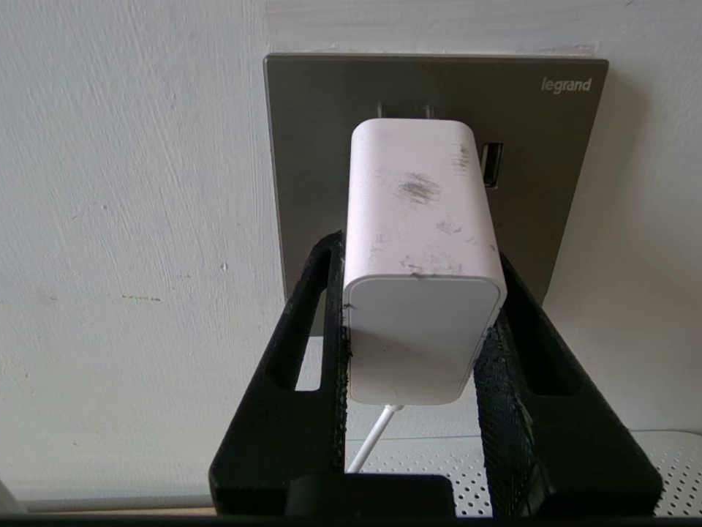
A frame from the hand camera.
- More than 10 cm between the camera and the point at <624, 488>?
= No
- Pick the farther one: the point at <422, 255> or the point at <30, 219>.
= point at <30, 219>
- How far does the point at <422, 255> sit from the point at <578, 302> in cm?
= 10.1
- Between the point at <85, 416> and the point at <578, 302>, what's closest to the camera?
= point at <578, 302>
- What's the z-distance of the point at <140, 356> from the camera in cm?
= 17.9
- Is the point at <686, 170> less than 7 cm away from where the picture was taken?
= No
